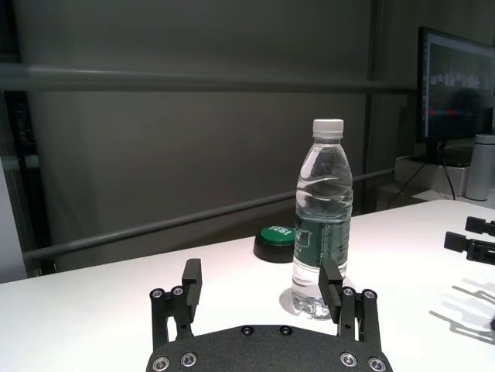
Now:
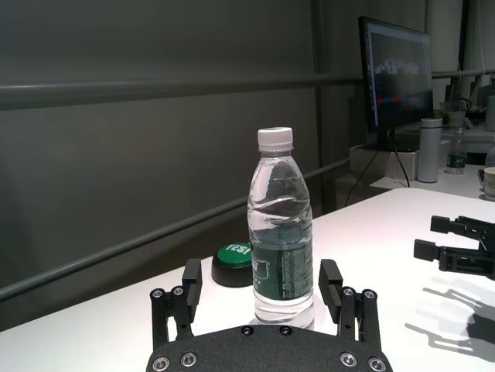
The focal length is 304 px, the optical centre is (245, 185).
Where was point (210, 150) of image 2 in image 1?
[257, 145]
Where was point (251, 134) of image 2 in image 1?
[299, 134]
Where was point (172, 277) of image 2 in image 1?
[217, 247]
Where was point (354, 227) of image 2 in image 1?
[392, 228]
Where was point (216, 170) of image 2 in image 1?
[261, 165]
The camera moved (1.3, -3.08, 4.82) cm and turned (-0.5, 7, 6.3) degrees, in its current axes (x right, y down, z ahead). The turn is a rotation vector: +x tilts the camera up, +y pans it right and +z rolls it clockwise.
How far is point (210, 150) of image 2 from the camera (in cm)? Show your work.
Match in image 1: (257, 145)
Lens distortion: small
With the camera's turn undone = (257, 145) rotated by (0.5, -7, -6.3) degrees = (215, 143)
Shift in y = 143 - 150 = -7 px, too small to triangulate
Estimated depth ~ 106.0 cm
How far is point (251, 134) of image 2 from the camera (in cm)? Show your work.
Match in image 1: (299, 134)
Lens distortion: small
With the camera's turn undone = (299, 134) rotated by (0.5, -7, -6.3) degrees = (255, 128)
Shift in y = 128 - 134 = -6 px, too small to triangulate
Estimated depth ~ 117.9 cm
